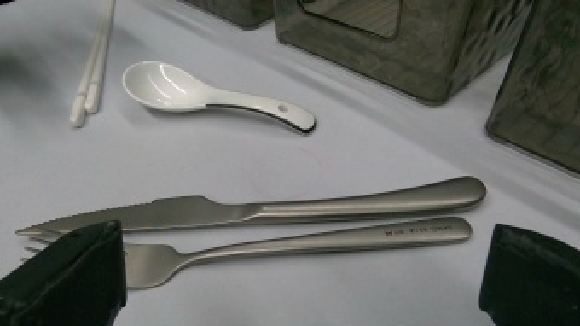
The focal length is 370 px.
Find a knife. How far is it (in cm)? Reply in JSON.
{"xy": [185, 212], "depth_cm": 18.8}
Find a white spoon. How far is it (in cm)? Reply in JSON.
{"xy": [159, 84], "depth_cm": 25.2}
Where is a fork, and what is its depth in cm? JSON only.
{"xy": [154, 260], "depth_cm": 17.3}
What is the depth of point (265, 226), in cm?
18.0
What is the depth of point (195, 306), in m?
0.157
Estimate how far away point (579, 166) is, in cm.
17.4
